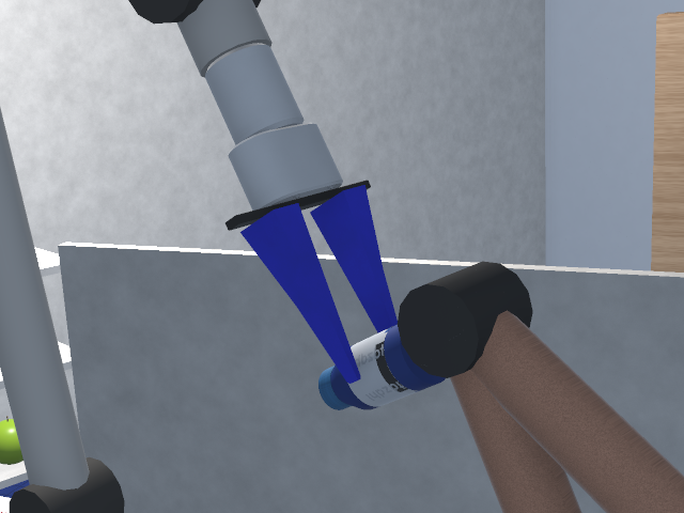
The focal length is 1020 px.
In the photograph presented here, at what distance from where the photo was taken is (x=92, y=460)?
0.94m

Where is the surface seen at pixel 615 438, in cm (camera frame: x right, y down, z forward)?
(14.1, 9.4, 53.5)

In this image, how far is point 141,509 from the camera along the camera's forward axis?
60.52 inches

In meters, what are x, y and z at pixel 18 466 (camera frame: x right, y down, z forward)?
(-0.574, 0.373, 1.799)

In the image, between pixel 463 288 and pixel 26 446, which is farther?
pixel 26 446

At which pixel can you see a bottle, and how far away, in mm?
[376, 374], 650 mm

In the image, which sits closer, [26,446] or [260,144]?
[260,144]

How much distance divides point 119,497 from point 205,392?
0.52 meters

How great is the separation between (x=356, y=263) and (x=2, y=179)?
35.0 cm

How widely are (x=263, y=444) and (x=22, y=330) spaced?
606 mm

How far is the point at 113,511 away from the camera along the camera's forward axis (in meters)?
0.92

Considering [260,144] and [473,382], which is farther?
[260,144]

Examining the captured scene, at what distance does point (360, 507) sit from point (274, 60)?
843 mm

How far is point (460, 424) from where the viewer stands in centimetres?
130.0

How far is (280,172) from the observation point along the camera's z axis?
0.66 m

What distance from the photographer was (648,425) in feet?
3.96

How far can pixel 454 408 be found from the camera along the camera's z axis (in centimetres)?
129.7

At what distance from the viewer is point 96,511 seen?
905 millimetres
